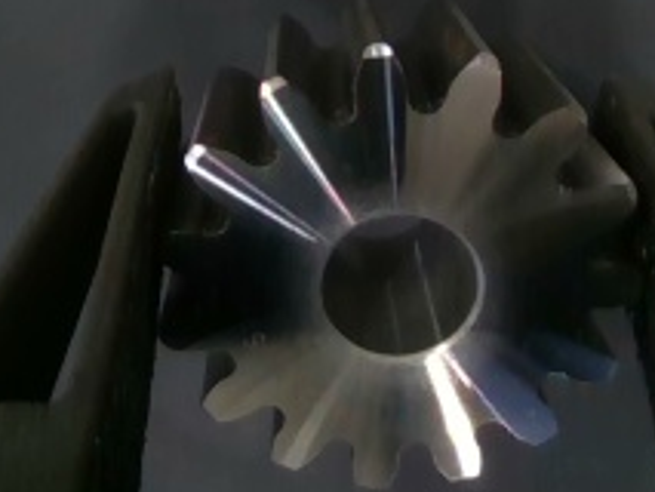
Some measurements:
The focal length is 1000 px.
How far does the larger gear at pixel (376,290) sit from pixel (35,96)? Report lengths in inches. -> Just about 3.6 in.
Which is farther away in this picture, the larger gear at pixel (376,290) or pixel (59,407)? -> That would be the larger gear at pixel (376,290).
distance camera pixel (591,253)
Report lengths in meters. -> Close to 0.103 m.
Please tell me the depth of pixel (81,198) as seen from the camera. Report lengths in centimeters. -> 9.8 cm.
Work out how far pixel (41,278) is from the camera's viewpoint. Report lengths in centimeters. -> I'd say 9.0 cm.
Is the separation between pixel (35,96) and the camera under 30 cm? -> yes
